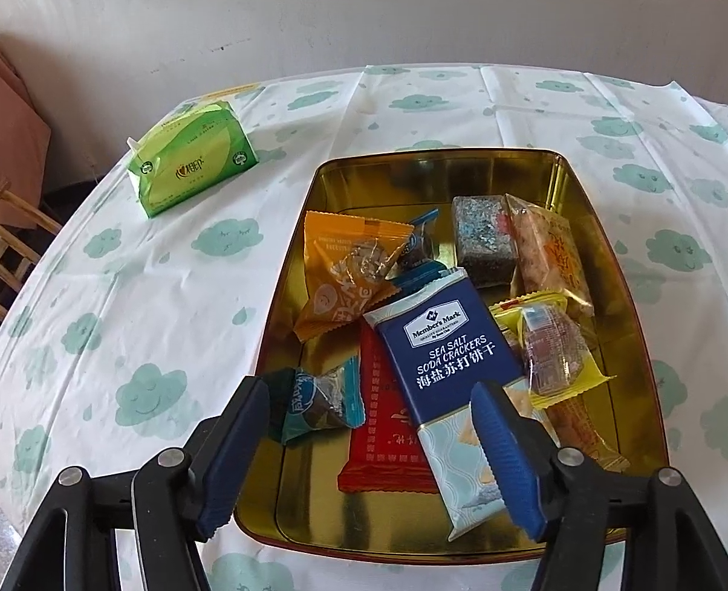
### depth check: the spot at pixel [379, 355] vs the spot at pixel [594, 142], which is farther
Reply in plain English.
The spot at pixel [594, 142], by depth.

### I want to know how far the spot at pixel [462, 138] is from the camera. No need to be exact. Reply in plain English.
The camera is 33 cm from the spot at pixel [462, 138].

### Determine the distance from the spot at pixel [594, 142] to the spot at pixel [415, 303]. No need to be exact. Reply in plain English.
approx 29 cm

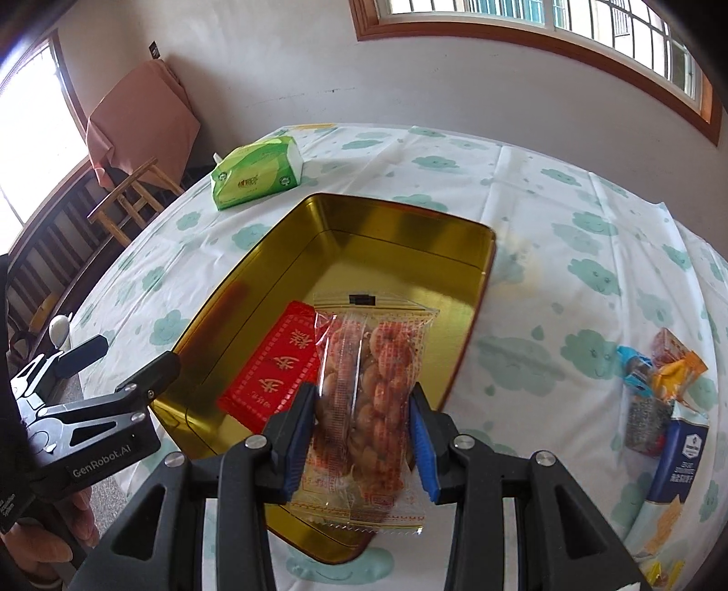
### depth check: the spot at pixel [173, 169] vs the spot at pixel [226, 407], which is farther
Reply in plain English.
The spot at pixel [173, 169], by depth.

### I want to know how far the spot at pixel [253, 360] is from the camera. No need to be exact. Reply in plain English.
The camera is 20 cm from the spot at pixel [253, 360].

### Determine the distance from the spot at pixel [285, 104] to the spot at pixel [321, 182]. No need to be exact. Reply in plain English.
approx 133 cm

